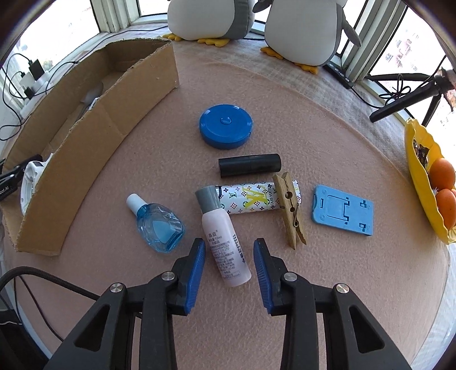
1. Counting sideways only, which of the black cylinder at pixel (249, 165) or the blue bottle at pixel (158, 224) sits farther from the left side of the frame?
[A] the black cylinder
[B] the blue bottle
[A] the black cylinder
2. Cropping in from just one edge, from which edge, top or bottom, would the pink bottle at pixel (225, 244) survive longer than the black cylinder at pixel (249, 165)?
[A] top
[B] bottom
[A] top
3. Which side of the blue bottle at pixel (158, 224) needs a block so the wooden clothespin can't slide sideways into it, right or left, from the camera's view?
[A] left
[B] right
[B] right
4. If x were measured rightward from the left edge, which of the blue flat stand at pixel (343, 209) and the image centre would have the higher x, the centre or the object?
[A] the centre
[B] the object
[B] the object
